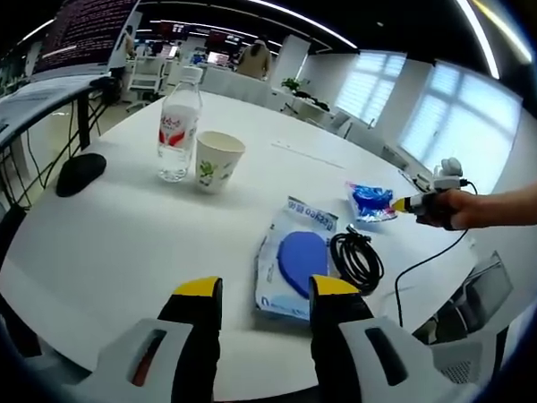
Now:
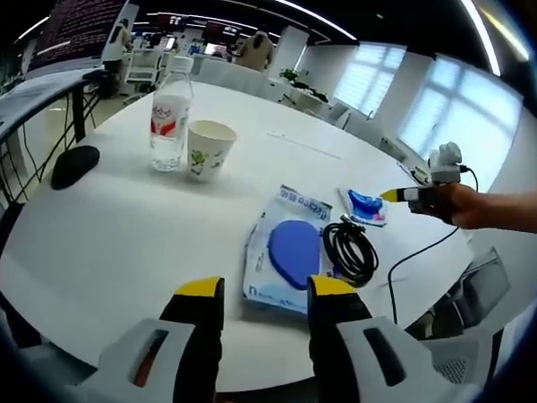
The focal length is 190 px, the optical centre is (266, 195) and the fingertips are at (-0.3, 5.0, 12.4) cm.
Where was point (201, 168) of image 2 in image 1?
[210, 180]
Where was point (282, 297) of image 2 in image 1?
[293, 307]
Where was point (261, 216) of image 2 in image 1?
[270, 227]
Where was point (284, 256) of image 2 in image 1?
[293, 266]
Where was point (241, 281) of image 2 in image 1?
[252, 292]
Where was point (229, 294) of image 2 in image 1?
[239, 302]
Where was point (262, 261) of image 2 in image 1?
[272, 272]
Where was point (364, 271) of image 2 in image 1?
[370, 280]
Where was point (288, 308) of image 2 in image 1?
[299, 317]
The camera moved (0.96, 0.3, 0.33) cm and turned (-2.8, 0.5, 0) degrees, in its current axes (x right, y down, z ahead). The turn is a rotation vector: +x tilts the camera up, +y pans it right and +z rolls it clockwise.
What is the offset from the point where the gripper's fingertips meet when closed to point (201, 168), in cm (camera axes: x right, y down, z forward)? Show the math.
Same point in image 1: (210, 180)
Lens distortion: small
Corrected for the turn = (210, 180) rotated by (2.8, -0.5, 0) degrees = (208, 171)
Disparity in x = 208 - 201 = 7 px, too small to triangulate
Estimated depth: about 26.2 cm
Right of the camera: about -9.3 cm
Down from the camera: about -3.9 cm
From the fingertips = (right, down, depth) - fingertips = (-9.3, -3.9, 26.2) - (-0.3, 5.0, 12.4) = (-9.0, -8.9, 13.8) cm
Would closing now pinch that exact spot? no
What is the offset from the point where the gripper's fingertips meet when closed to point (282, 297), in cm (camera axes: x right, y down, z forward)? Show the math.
Same point in image 1: (293, 307)
Lens distortion: too large to triangulate
Estimated depth: about 17.3 cm
Right of the camera: about 1.7 cm
Down from the camera: about 10.5 cm
From the fingertips = (right, down, depth) - fingertips = (1.7, 10.5, 17.3) - (-0.3, 5.0, 12.4) = (2.0, 5.5, 4.9) cm
Would closing now pinch that exact spot? no
